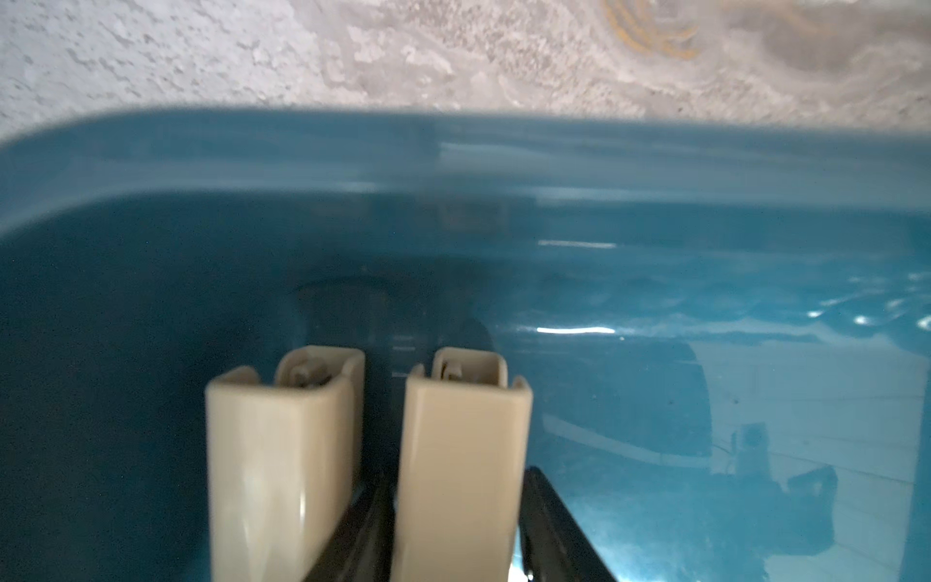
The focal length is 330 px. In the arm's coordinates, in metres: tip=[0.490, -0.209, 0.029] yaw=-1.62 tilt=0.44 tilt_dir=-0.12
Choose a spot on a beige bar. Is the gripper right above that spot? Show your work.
Beige bar: at (273, 548)
Going straight down, the gripper lands at: (457, 461)
Gap right in the image ≈ -0.042 m
Gap up in the image ≈ -0.001 m
Image right, in the arm's axes = (cos(yaw), sin(yaw)) = (cos(-1.62), sin(-1.62)) = (-0.049, -0.999)
Image up, in the arm's axes = (-sin(yaw), cos(yaw)) = (0.999, -0.049)
Move = gap right * image right + gap up * image up = -0.042 * (-0.049, -0.999) + (-0.001) * (0.999, -0.049) = (0.001, 0.042) m
New position = tip + move = (0.490, -0.209) + (0.001, 0.042) = (0.491, -0.167) m
Distance to move = sqrt(0.001^2 + 0.042^2) = 0.042 m
Lined up (within 0.02 m)? 0.042 >= 0.02, so no
